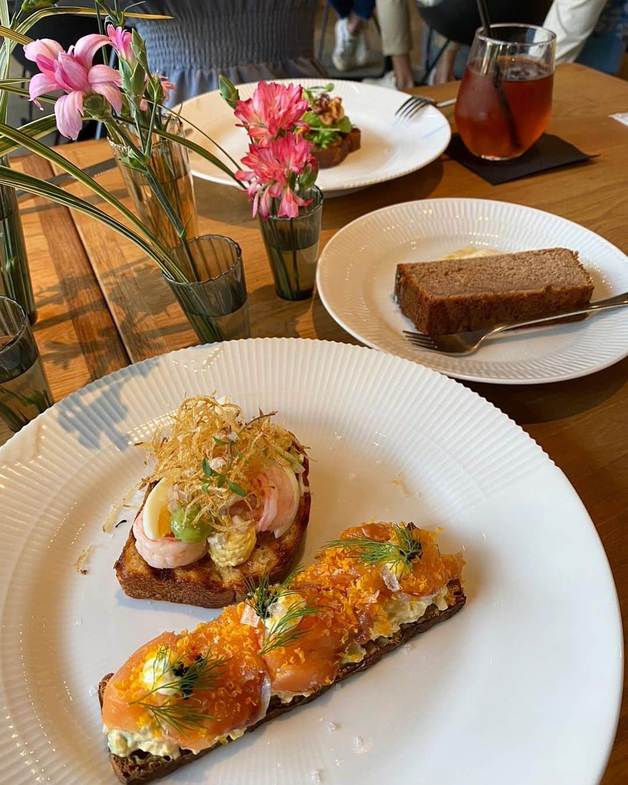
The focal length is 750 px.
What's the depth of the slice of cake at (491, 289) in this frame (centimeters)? 45.7 cm.
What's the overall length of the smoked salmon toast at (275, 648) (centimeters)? 16.6 cm.
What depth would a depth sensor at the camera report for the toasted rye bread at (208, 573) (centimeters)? 34.3 cm.
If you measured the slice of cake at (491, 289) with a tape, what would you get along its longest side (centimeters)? 11.9 cm.
